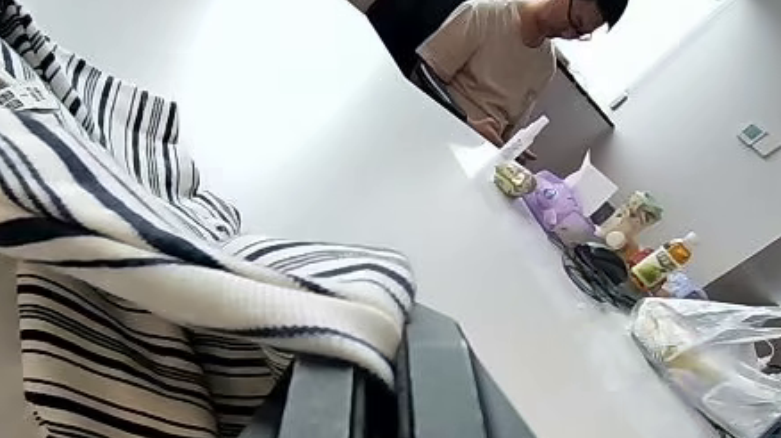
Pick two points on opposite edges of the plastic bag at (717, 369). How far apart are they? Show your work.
Physical span ≈ 17.5 cm
Edges: (713, 421), (723, 306)
Span in pixels = √((723 − 713)² + (421 − 306)²) = 115 px
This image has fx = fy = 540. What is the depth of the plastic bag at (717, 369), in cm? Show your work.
Depth = focal length × physical span ÷ span in pixels = 540 × 17.5 ÷ 115 = 82.2 cm
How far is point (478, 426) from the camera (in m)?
0.067
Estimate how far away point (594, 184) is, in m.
0.962
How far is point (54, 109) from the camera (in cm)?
22.3
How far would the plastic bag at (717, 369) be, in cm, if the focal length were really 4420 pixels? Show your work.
Depth = focal length × physical span ÷ span in pixels = 4420 × 17.5 ÷ 115 = 672.6 cm
